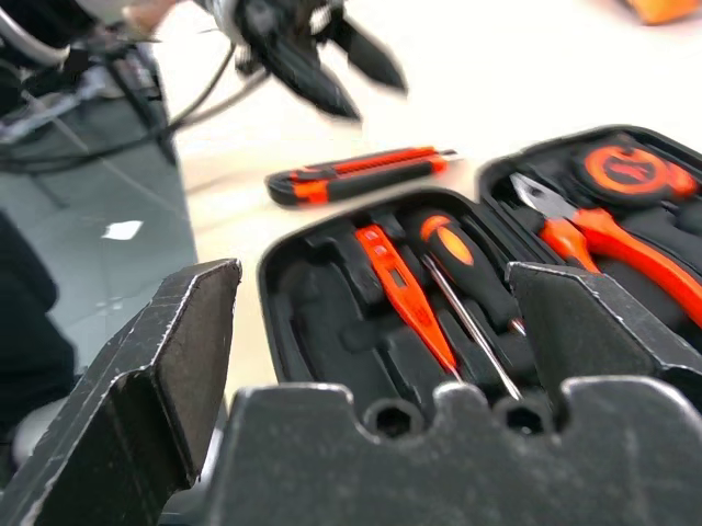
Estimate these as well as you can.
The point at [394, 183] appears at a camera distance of 33 cm.
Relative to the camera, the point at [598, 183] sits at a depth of 27 cm.
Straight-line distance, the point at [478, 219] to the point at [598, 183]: 8 cm.
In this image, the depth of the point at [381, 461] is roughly 4 cm.
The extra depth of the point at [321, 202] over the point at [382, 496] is 28 cm.
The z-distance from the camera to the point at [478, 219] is 26 cm.
